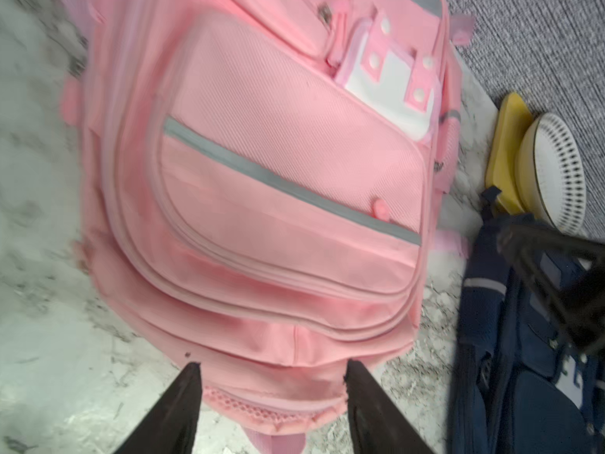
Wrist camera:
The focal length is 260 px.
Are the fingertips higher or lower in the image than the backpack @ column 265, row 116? Lower
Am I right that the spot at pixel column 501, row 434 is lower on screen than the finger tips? Yes
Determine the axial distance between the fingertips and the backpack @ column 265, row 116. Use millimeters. Approximately 108 mm
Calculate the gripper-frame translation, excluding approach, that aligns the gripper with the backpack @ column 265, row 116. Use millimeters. 0 mm right, 71 mm up
